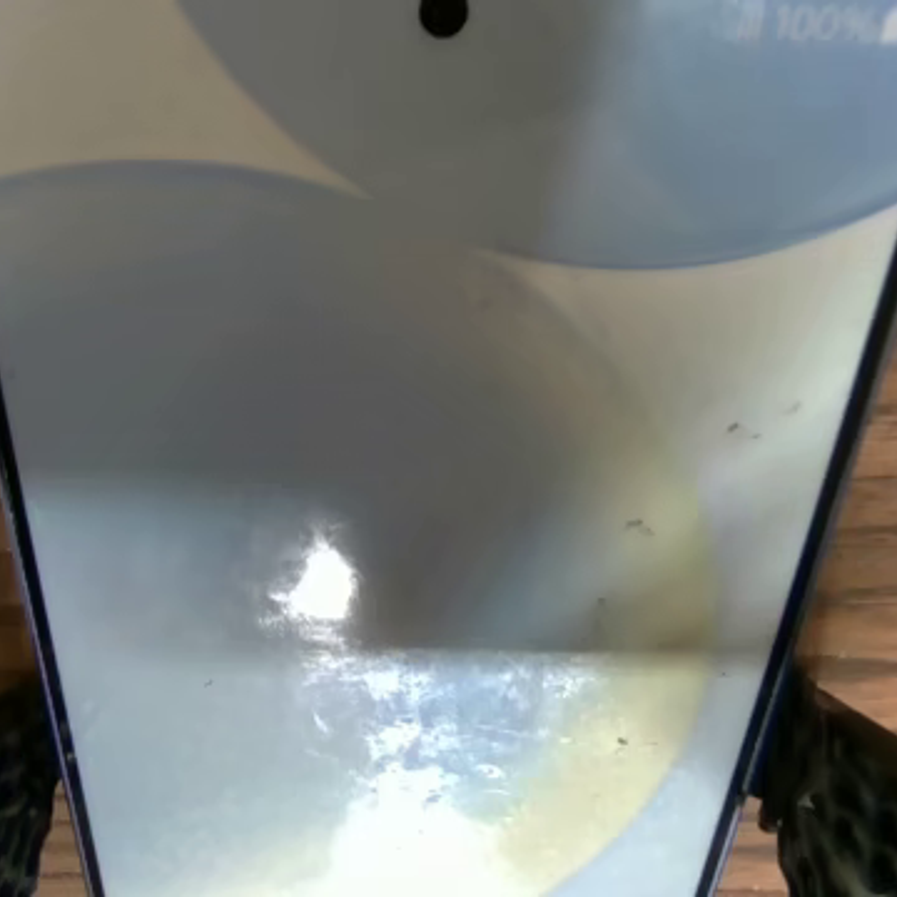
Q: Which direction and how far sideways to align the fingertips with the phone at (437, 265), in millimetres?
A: Right: 5 mm
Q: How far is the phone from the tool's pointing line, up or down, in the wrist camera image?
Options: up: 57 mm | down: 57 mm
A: up: 57 mm
